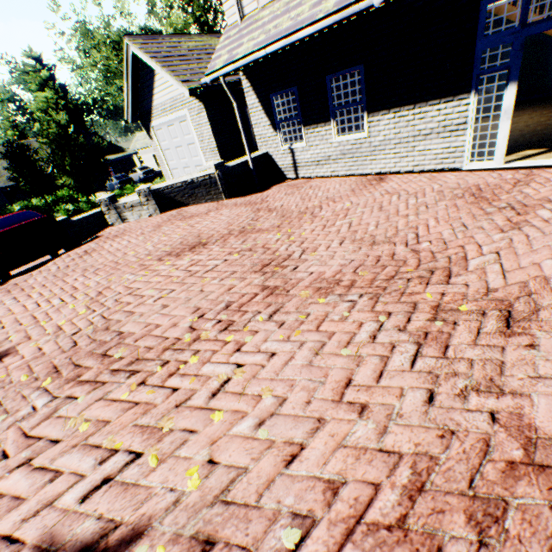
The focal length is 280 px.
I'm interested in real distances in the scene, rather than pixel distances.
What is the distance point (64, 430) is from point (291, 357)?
2.09 m

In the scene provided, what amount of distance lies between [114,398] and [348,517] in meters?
2.22

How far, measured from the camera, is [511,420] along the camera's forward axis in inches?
72.0

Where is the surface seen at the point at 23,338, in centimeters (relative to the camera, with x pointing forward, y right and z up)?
(399, -364, -90)

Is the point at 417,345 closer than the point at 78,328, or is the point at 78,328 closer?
the point at 417,345

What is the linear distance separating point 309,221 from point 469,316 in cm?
367

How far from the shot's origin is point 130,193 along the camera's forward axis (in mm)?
16656

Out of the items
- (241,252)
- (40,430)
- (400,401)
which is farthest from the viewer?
(241,252)

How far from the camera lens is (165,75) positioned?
10227mm

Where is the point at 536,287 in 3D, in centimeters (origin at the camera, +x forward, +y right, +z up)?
(285, 268, -12)

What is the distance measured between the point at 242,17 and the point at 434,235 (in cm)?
829

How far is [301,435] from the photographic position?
2.00 metres

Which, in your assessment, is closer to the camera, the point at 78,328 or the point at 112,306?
the point at 78,328

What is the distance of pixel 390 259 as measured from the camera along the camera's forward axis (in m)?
3.88

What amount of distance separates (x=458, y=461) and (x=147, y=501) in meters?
2.01

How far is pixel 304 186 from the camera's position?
27.5ft

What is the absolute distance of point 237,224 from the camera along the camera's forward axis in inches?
253

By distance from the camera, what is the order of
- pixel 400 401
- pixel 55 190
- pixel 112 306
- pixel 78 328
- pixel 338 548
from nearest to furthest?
pixel 338 548 → pixel 400 401 → pixel 78 328 → pixel 112 306 → pixel 55 190

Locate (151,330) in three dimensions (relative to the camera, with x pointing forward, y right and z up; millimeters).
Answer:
(3449, -1558, -684)

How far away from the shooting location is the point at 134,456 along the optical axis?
2102mm

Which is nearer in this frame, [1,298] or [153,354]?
[153,354]

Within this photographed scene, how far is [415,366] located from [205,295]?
2753mm

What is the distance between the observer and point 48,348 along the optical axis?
3.59 meters
